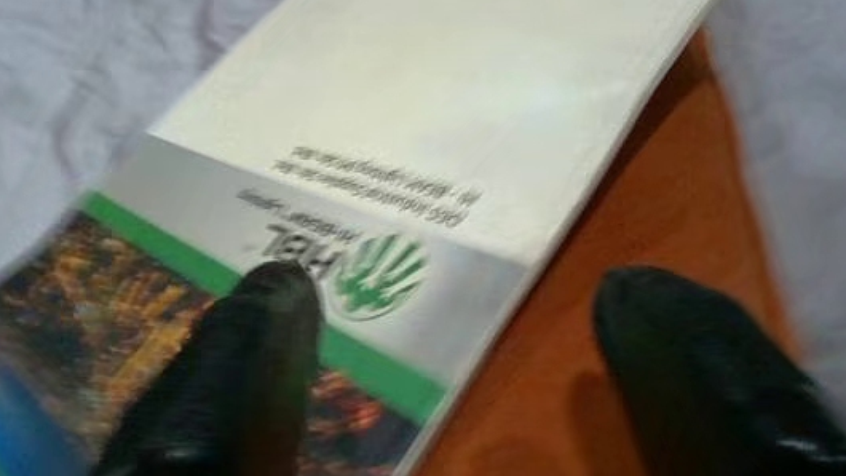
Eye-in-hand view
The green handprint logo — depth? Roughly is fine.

16cm

